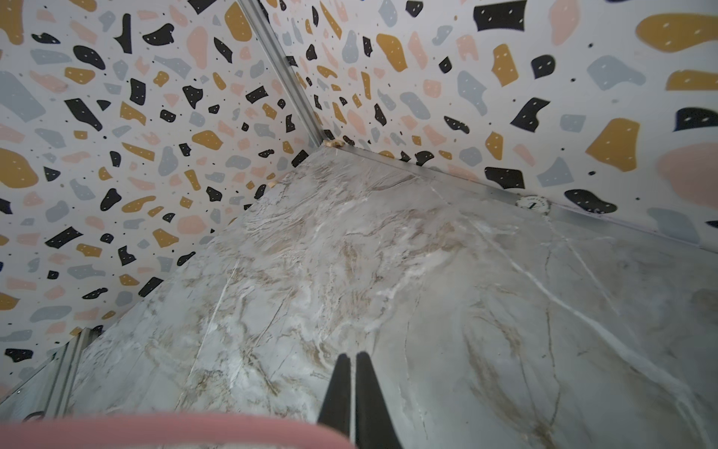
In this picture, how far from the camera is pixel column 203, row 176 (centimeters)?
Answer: ~63.1cm
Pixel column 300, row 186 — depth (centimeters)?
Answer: ~60.8cm
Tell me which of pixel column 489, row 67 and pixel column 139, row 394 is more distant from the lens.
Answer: pixel column 139, row 394
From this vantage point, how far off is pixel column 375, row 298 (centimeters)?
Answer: ~33.3cm
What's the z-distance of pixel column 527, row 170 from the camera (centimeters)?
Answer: ~33.9cm
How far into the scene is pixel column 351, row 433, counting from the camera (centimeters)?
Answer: ~16.4cm
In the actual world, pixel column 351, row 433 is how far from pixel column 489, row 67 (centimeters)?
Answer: ~36.1cm
